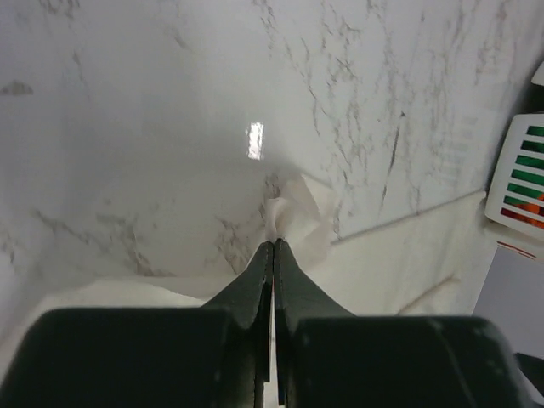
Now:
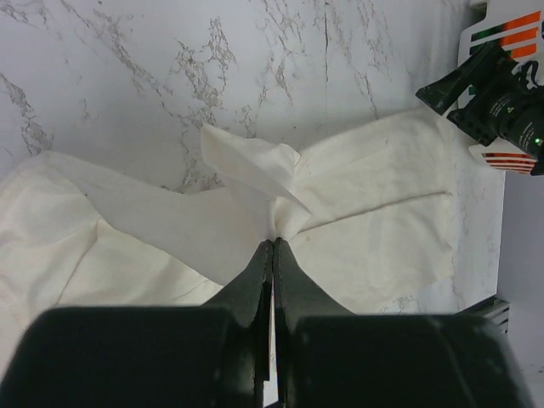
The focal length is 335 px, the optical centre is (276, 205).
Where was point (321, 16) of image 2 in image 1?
[393, 131]
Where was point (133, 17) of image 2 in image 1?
[160, 204]
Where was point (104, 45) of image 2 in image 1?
[113, 258]
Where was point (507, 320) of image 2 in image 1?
hidden
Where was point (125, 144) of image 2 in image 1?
hidden
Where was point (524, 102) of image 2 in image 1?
out of view
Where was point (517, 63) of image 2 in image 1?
out of view
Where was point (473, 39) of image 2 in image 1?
[529, 132]
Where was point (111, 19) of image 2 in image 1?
[126, 217]
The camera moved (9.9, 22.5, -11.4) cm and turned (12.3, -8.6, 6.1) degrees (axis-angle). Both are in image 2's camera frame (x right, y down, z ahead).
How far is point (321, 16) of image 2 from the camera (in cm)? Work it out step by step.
Same point in image 1: (393, 131)
Lens distortion: small
Without the rotation = (393, 131) rotated by (-12.3, 8.6, -6.1) degrees = (443, 187)
Disparity in y = 187 − 16 = 171 px
Pixels from centre = 187 − 205 = -18 px
Depth = (focal length × move down − pixels from centre × move ahead) ÷ disparity = (335 × 22.5 − (-18) × (-11.4)) ÷ 171 = (7537.5 − 205.2) ÷ 171 = 7332.3 ÷ 171 = 42.9 cm
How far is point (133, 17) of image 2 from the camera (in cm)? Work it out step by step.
Same point in image 1: (160, 204)
Lens distortion: small
Without the rotation = (160, 204) rotated by (-12.3, 8.6, -6.1) degrees = (216, 285)
Disparity in y = 285 − 17 = 268 px
Pixels from centre = 285 − 205 = 80 px
Depth = (focal length × move down − pixels from centre × move ahead) ÷ disparity = (335 × 22.5 − 80 × (-11.4)) ÷ 268 = (7537.5 − (-912)) ÷ 268 = 8449.5 ÷ 268 = 31.5 cm
